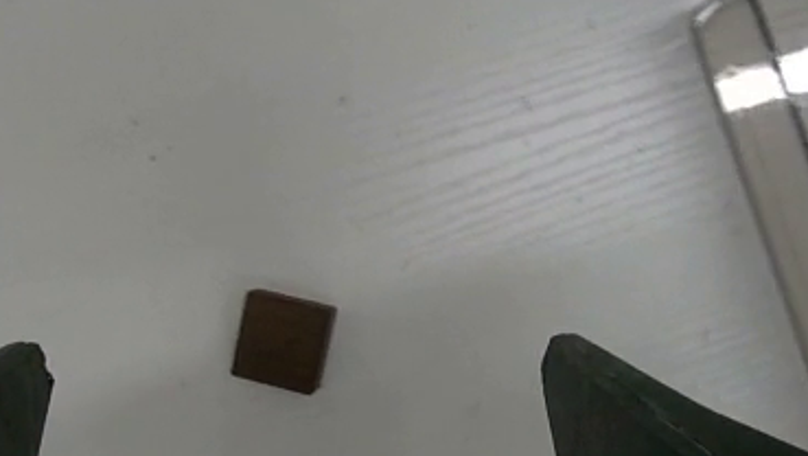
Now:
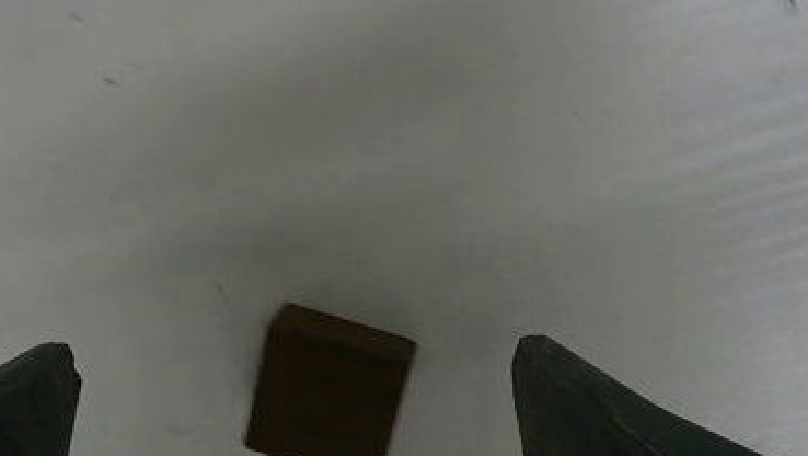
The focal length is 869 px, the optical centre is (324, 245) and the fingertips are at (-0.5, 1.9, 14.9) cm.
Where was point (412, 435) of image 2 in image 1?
[337, 366]
